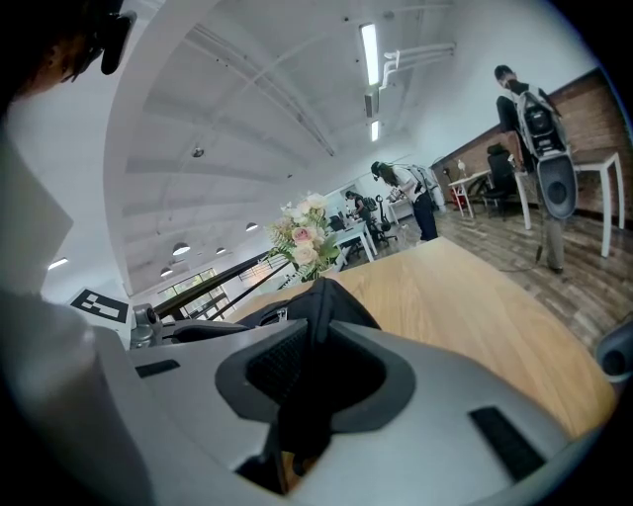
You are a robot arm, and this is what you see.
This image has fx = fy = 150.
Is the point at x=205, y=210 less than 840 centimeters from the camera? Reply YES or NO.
YES.
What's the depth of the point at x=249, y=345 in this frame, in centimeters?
About 6.4 centimeters.
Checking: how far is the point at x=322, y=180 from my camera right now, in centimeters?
The depth is 549.4 centimeters.
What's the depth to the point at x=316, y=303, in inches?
It's 4.6 inches away.
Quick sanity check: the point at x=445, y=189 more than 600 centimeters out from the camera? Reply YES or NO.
NO.
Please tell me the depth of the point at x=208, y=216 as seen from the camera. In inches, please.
It's 182.8 inches away.
